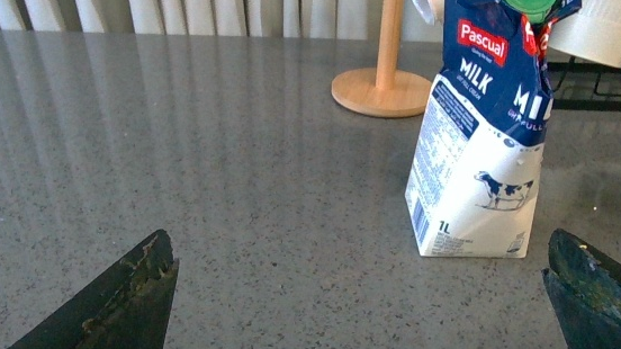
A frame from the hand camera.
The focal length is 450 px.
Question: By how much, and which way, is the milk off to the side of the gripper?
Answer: right 9 cm

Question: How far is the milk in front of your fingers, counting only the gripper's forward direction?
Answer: 15 cm

